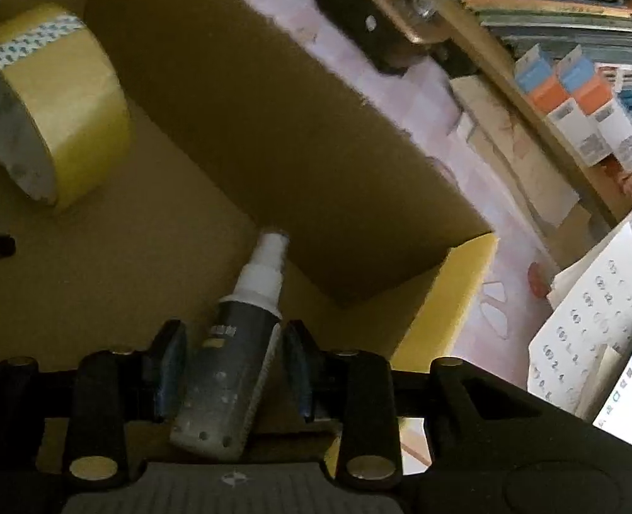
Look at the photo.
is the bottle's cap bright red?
no, the cap on the bottle is white.
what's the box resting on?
it looks to be on a surface with a pale pinkish patterned covering.
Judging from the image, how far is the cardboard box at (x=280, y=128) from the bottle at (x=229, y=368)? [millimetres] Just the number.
108
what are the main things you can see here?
cardboard box, spray bottle, roll of tape, papers, gripper
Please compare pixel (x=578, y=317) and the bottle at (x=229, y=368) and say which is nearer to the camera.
bottle at (x=229, y=368)
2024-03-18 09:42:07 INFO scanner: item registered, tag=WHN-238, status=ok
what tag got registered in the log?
WHN-238
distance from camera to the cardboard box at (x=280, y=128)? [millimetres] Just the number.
206
